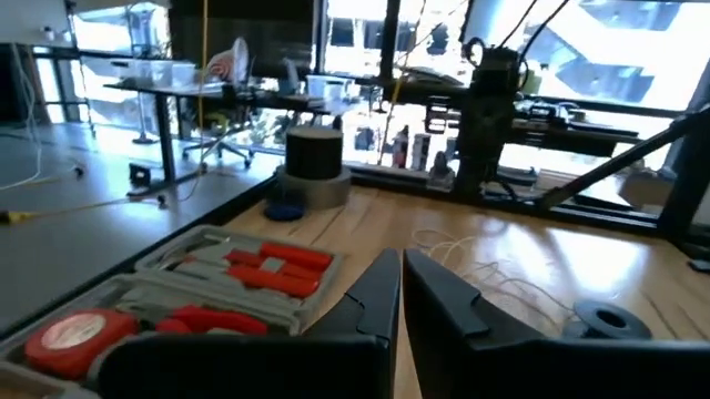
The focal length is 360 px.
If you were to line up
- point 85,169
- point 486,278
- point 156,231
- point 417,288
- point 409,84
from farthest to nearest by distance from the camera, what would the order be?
point 85,169 > point 156,231 > point 409,84 > point 486,278 > point 417,288

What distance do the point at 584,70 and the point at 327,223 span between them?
123.28 inches

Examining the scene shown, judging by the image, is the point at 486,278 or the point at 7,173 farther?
the point at 7,173

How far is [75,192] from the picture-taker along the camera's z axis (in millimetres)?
2630

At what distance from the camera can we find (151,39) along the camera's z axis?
3.644 meters

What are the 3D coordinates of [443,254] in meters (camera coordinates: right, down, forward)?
(0.126, 0.076, 0.533)

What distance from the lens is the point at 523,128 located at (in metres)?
1.036

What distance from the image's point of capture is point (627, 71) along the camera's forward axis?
275.6cm

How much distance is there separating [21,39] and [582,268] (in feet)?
15.348

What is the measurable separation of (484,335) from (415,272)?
29mm

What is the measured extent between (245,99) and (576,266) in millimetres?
2000

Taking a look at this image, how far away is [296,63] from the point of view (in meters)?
3.439

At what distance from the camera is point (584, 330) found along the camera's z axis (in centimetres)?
36.6

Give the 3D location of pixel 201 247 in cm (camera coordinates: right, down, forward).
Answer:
(-20.2, 5.7, 46.0)

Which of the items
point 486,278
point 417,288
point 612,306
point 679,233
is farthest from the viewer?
point 679,233

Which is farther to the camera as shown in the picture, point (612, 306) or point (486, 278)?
point (486, 278)

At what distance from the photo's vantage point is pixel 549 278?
494 mm

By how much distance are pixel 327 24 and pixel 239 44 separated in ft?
2.900

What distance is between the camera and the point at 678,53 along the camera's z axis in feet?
8.549

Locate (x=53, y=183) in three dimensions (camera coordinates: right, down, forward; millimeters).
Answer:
(-2362, -154, 2745)

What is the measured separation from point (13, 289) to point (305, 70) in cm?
269.3

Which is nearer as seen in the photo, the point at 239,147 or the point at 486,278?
the point at 486,278

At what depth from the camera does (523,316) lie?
0.412m
